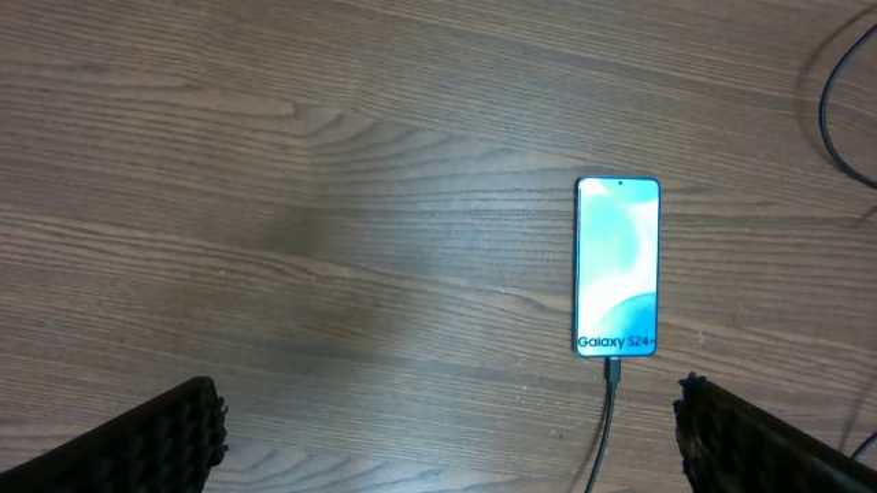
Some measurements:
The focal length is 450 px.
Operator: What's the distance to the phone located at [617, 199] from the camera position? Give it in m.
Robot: roughly 0.386 m
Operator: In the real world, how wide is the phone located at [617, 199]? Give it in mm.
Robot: roughly 75 mm
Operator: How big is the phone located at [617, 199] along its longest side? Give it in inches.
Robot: roughly 6.1 in
